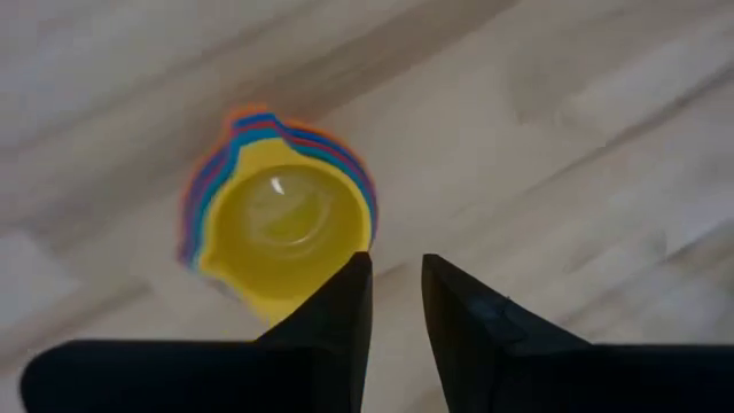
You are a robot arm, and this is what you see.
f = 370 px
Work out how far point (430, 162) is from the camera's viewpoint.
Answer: The camera is 0.230 meters from point (430, 162).
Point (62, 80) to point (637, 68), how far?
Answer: They're about 0.333 meters apart.
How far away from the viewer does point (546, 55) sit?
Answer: Its depth is about 0.227 meters.
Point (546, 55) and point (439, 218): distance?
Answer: Approximately 0.120 meters.
